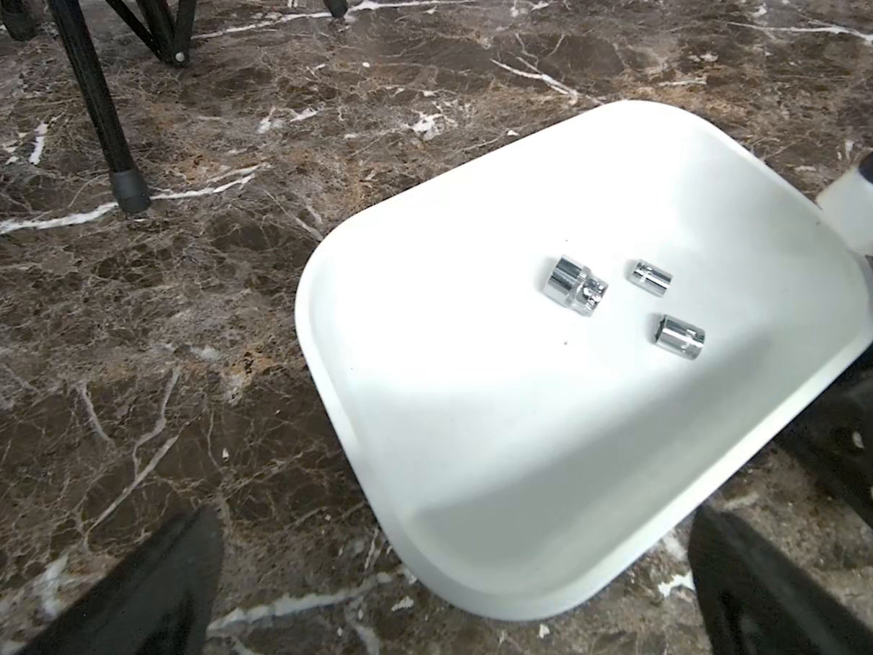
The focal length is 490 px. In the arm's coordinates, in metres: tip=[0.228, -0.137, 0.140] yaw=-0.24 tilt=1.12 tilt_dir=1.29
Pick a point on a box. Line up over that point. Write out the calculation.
Box: at (530, 453)
Where the gripper would land: (445, 573)
Error right in the image ≈ 0.042 m
Error up in the image ≈ 0.051 m
Image right, in the arm's axes = (cos(yaw), sin(yaw)) = (cos(-0.24), sin(-0.24)) = (0.971, -0.238)
Image up, in the arm's axes = (-sin(yaw), cos(yaw)) = (0.238, 0.971)
Move = error right × image right + error up × image up = 0.042 × (0.971, -0.238) + 0.051 × (0.238, 0.971) = (0.053, 0.040) m
New position = tip + move = (0.228, -0.137) + (0.053, 0.040) = (0.281, -0.097) m
Length of the move = √(0.053² + 0.040²) = 0.066 m
Lined up before the move (within 0.02 m)? 0.066 ≥ 0.02, so no
